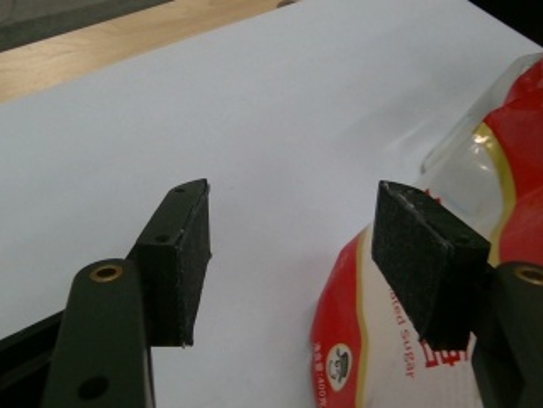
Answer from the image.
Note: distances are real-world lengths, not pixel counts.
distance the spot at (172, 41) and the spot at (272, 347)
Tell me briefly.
They're about 32.4 centimetres apart.

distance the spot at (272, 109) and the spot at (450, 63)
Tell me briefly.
They're about 25.4 centimetres apart.

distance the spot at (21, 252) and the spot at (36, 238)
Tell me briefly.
They're about 1.1 centimetres apart.

